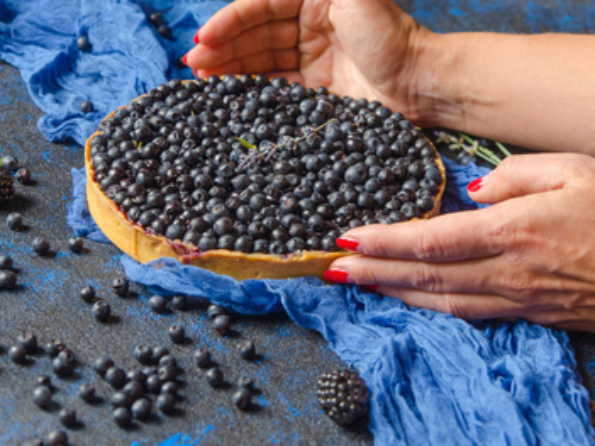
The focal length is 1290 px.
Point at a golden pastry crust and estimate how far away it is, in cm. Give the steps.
Location: (211, 256)
Opposite edges: (99, 226), (438, 212)
Apparent size = √((438 - 99)² + (226 - 212)²) = 339 px
True size ≈ 20.5 cm
Depth = focal length × true size / apparent size = 1290 × 20.5 / 339 = 78.0 cm
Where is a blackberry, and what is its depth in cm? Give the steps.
Location: (343, 395)
Opposite edges: (329, 372), (358, 419)
Apparent size = √((358 - 329)² + (419 - 372)²) = 55 px
True size ≈ 3.1 cm
Depth = focal length × true size / apparent size = 1290 × 3.1 / 55 = 72.7 cm
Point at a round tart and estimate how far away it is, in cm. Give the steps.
Location: (255, 173)
Opposite edges: (88, 177), (444, 173)
Apparent size = √((444 - 88)² + (177 - 173)²) = 356 px
True size ≈ 22.9 cm
Depth = focal length × true size / apparent size = 1290 × 22.9 / 356 = 83.0 cm
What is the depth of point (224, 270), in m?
0.782
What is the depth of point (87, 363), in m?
0.745
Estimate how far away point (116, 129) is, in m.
0.853
